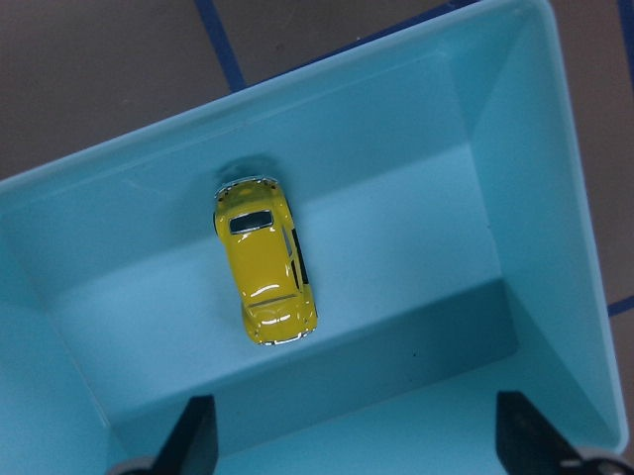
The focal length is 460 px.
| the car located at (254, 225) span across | 44 millimeters |
